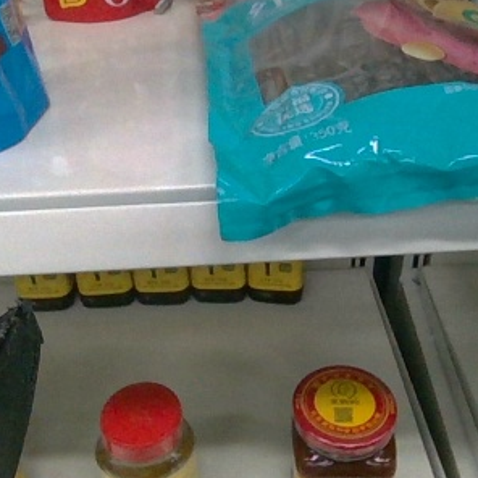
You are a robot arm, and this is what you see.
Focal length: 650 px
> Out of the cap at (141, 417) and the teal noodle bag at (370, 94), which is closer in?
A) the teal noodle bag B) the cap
A)
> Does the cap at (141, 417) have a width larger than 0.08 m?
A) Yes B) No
B)
